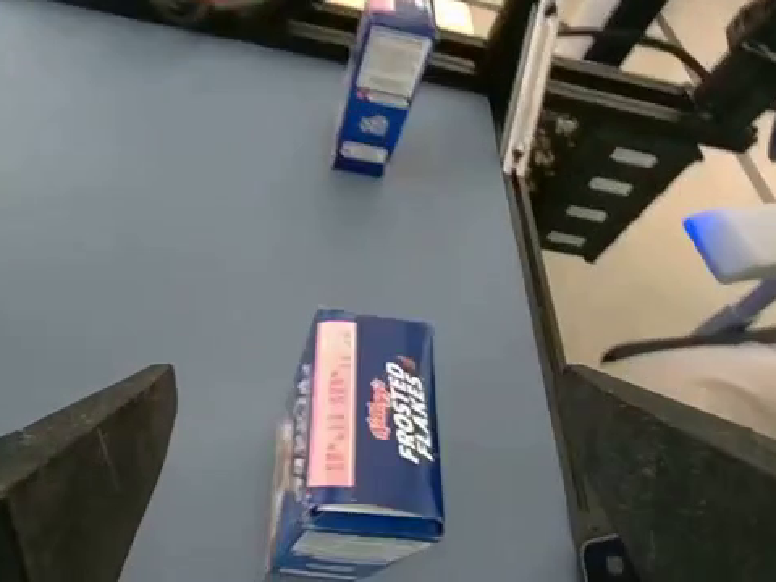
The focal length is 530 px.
Is the box at column 392, row 49 still farther away than 20 cm along the line the tool tip is pointing?
Yes.
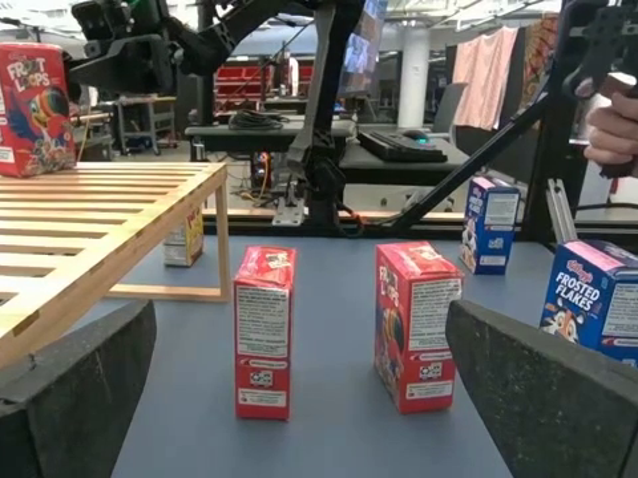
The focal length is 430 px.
Is the red cereal box at column 19, row 73 still farther away than 80 cm along the line the tool tip is pointing?
No.
